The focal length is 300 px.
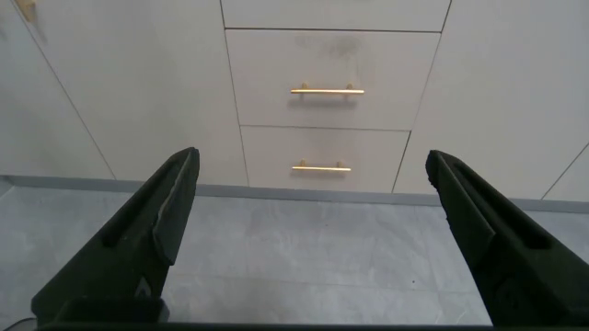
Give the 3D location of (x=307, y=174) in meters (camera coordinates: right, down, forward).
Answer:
(0.042, 0.028, 0.876)

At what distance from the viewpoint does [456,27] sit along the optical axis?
0.57m

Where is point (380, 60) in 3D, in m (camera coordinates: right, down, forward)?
(0.180, -0.216, 0.620)

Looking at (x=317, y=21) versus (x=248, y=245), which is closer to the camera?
(x=317, y=21)

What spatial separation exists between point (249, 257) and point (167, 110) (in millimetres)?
425

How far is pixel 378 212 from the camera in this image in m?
0.86

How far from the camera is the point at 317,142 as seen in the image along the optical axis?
779 millimetres

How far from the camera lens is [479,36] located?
57.6 centimetres

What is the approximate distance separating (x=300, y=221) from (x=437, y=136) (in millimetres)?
425

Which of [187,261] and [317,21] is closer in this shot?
[317,21]

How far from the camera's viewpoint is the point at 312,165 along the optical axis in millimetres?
844

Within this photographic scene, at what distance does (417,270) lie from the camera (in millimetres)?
738

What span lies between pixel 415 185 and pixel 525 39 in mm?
447

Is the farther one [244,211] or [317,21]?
[244,211]

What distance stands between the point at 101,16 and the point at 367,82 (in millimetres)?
550

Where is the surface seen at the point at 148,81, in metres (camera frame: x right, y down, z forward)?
(-0.327, -0.189, 0.679)

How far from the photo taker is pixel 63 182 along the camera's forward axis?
958 mm

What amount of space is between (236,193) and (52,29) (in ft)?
1.91

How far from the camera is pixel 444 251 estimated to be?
772 mm

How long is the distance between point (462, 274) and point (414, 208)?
0.21 meters

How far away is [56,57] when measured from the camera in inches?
25.45
